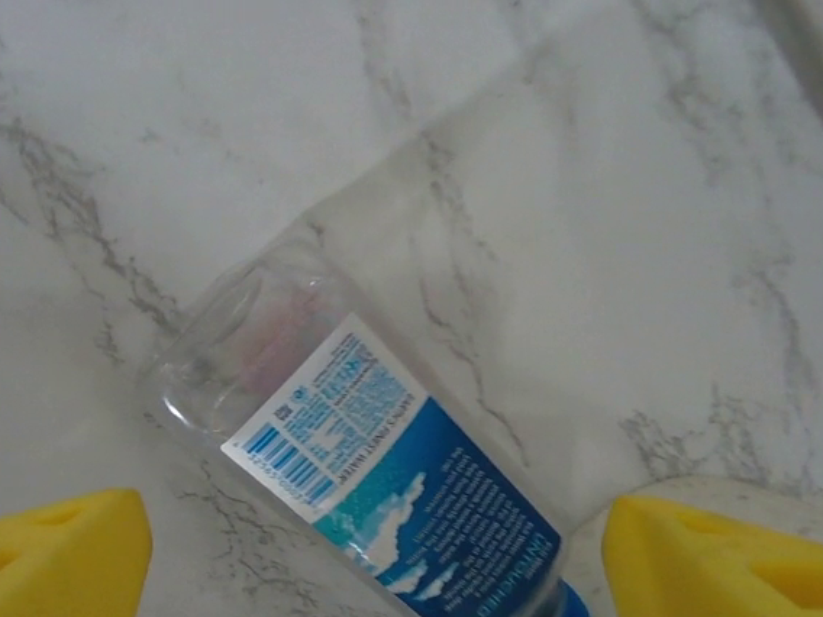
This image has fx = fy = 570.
[request] Determine the left-right offset of the blue label at 435,522 from the fingertips. I need it in mm. A rough figure will do.
[reply] Right 14 mm.
